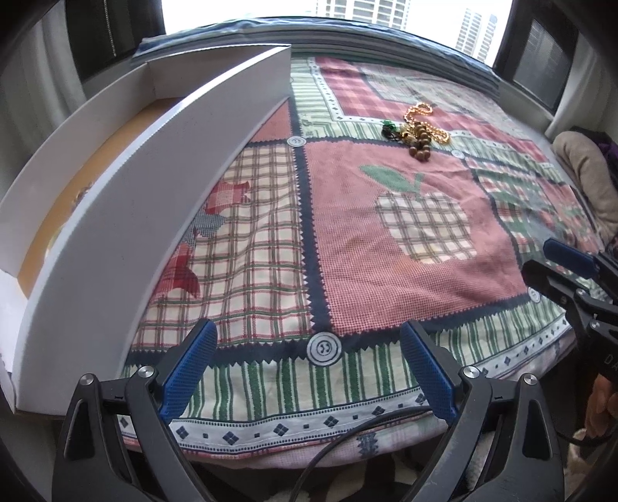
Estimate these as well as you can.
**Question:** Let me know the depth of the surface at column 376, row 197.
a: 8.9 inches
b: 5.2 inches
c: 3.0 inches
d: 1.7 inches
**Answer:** a

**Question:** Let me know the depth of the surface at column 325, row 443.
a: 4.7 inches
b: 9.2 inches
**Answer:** a

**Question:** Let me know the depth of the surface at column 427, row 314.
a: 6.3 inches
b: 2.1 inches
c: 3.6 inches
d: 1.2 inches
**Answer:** a

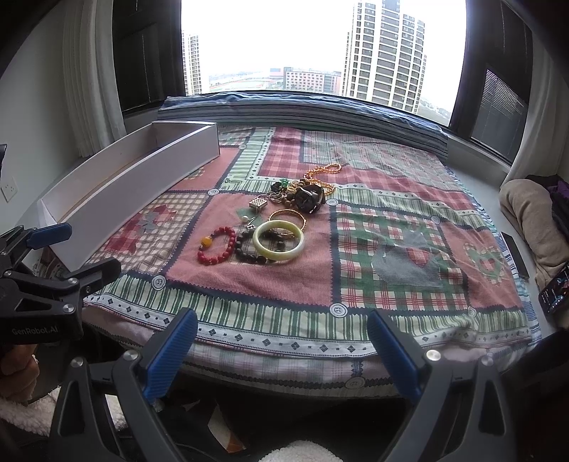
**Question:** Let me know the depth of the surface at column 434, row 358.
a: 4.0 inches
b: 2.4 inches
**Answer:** b

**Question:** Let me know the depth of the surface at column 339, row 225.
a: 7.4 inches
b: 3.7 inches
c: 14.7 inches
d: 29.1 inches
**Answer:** c

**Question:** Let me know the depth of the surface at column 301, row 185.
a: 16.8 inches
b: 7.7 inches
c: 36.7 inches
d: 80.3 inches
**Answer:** a

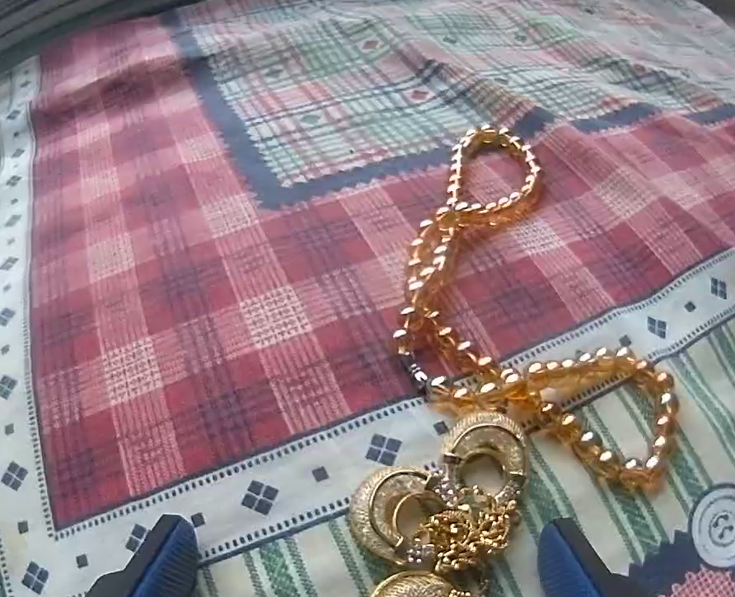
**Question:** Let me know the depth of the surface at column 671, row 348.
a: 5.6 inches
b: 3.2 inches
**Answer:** a

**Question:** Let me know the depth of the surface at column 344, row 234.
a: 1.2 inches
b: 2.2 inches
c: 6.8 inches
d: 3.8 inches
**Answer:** c

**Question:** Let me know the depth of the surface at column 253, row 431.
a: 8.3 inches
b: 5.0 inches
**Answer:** b

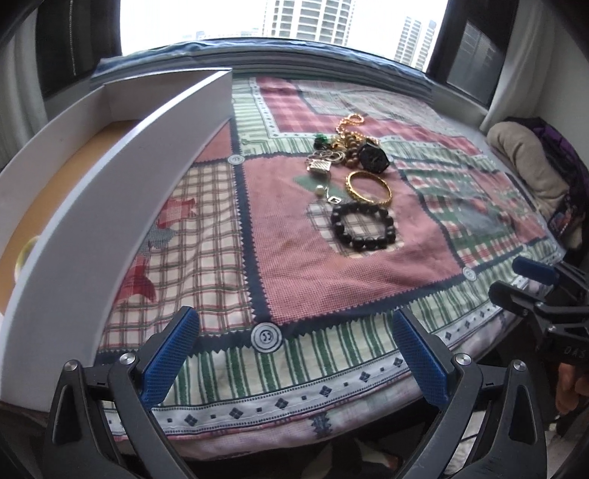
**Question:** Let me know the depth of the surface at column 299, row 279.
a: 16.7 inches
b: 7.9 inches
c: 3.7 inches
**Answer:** b

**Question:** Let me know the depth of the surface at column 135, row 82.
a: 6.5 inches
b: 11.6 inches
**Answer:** b

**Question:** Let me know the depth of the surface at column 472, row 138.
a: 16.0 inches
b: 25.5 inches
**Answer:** b

